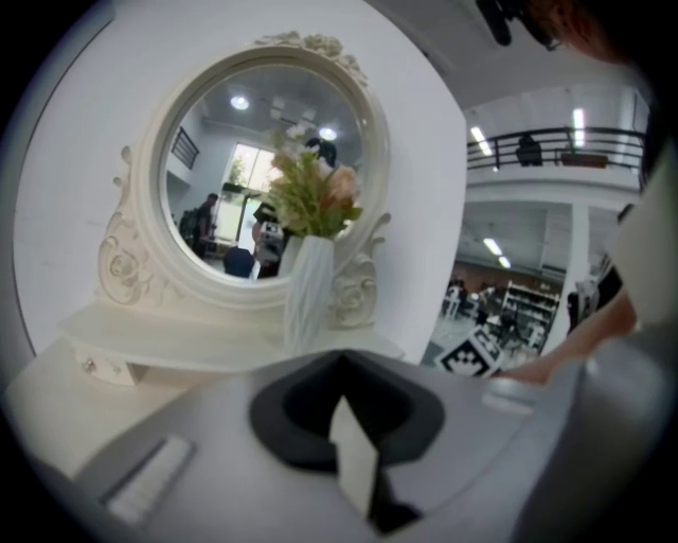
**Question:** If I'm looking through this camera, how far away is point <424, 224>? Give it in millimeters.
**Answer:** Roughly 517 millimeters from the viewpoint.

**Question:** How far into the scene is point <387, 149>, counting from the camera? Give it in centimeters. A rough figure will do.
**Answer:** Maybe 34 centimeters.

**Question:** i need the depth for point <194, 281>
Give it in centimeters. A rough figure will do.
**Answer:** 23 centimeters from the camera.

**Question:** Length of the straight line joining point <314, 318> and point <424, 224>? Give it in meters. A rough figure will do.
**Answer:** Just about 0.50 meters.

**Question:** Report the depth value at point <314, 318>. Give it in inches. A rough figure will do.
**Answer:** 10 inches or so.

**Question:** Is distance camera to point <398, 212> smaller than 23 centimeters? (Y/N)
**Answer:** N

